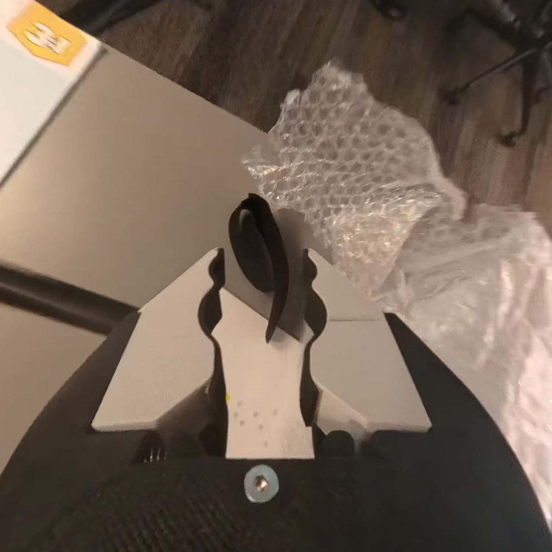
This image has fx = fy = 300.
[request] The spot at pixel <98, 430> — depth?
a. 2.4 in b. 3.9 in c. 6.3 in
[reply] a. 2.4 in
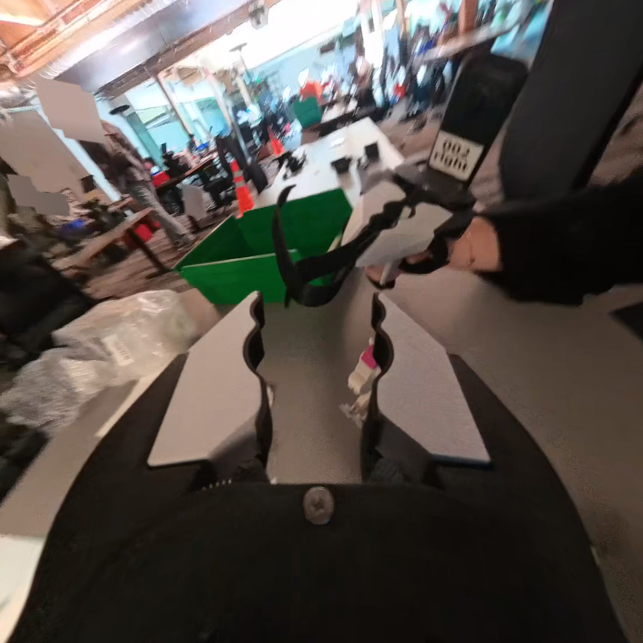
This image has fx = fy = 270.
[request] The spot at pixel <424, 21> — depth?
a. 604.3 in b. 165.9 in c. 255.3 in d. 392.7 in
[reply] b. 165.9 in
